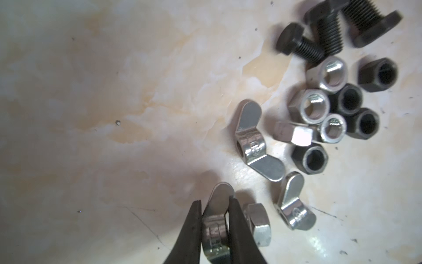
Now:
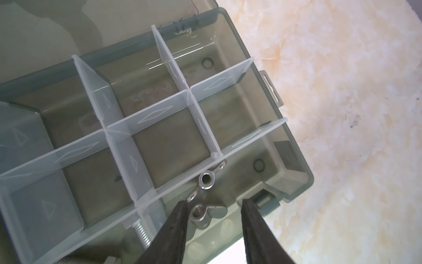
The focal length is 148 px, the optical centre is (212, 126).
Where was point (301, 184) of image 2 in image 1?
out of view
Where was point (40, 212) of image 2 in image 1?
out of view
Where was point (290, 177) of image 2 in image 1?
out of view
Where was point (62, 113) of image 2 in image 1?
out of view
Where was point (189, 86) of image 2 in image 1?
out of view
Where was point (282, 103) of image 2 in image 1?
out of view
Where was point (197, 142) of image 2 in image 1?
out of view
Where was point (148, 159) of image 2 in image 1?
out of view
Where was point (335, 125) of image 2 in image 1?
out of view
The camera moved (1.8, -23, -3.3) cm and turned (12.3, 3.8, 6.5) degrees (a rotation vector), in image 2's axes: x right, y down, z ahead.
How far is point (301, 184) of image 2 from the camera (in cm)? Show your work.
In image 1: out of view, so can't triangulate
Estimated depth ≈ 14.7 cm
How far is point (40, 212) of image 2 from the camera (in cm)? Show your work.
In image 1: out of view, so can't triangulate
Estimated depth ≈ 11.4 cm
